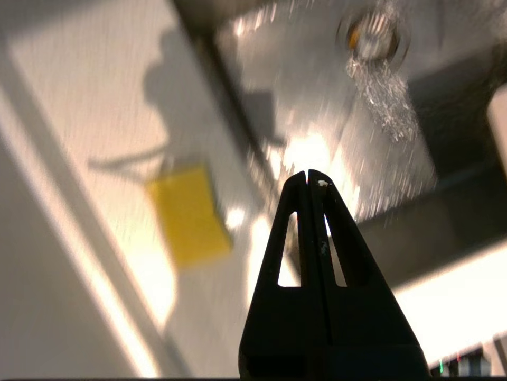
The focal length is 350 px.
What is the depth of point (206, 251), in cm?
34.1
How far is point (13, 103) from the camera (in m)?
0.33
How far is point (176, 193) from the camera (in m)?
0.33
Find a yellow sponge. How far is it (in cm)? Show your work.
Location: (179, 191)
Endpoints: (174, 173), (204, 260)
Size in pixels = sqrt((204 - 174)^2 + (260 - 173)^2) = 92 px
Actual size: about 9.0 cm
Depth = focal length * actual size / size in pixels = 350 * 9.0 / 92 = 34.2 cm
